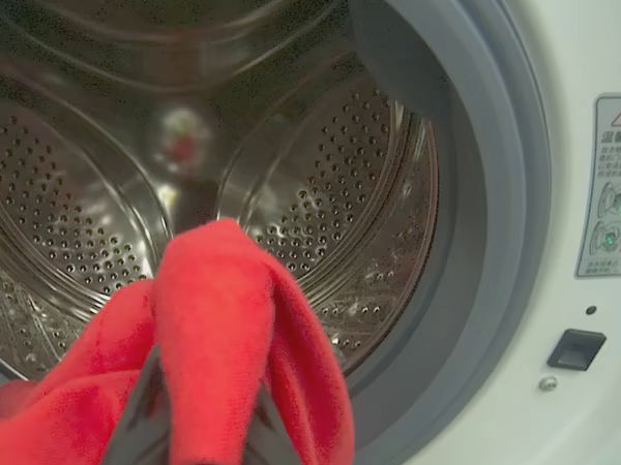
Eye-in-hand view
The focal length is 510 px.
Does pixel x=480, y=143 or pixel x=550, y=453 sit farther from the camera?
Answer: Pixel x=550, y=453
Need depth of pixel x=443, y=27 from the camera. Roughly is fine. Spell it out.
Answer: Twenty-one centimetres
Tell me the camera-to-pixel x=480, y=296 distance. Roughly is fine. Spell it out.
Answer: Twenty-six centimetres
